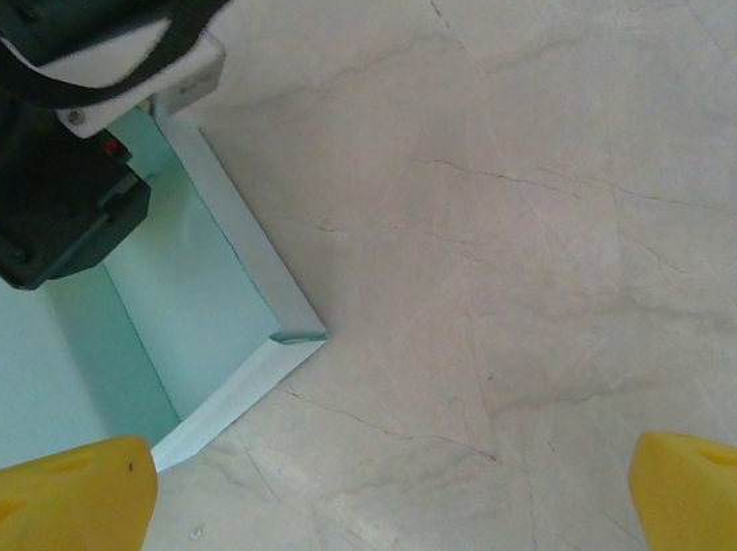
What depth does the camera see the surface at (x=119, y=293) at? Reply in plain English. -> The surface at (x=119, y=293) sits 12.1 inches from the camera.
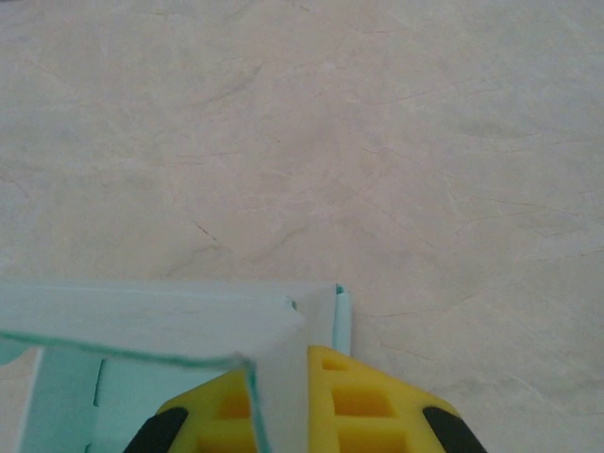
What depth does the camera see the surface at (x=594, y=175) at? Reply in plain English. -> The surface at (x=594, y=175) sits 8.4 inches from the camera.
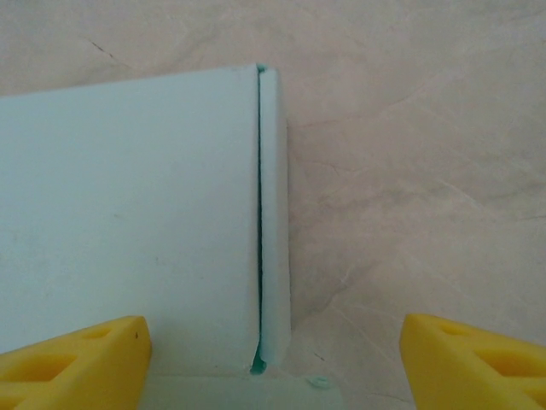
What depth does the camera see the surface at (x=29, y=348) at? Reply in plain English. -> The surface at (x=29, y=348) sits 2.9 inches from the camera.
